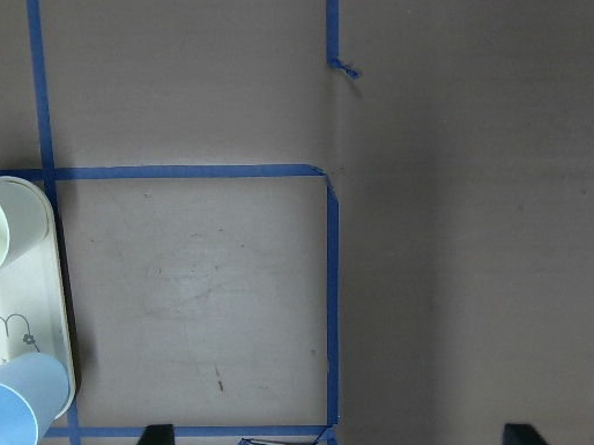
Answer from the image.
Operator: The surface at (x=328, y=406) is how far from the camera, in cm?
Robot: About 48.7 cm.
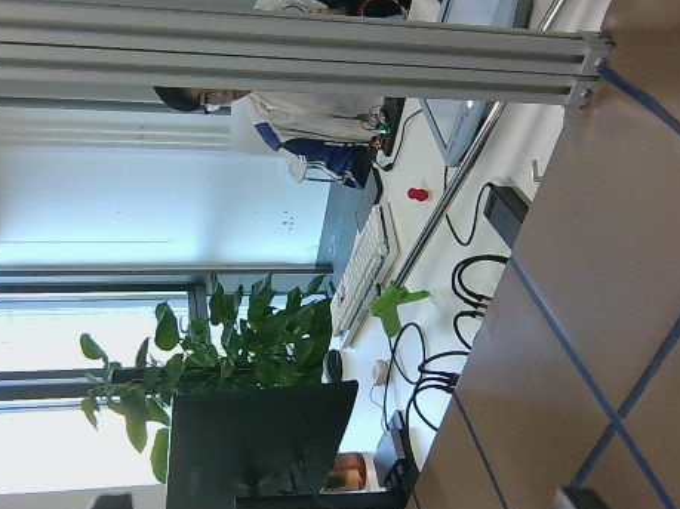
Operator: The surface at (x=329, y=52) is how far from the camera, in cm?
Robot: About 57.6 cm.
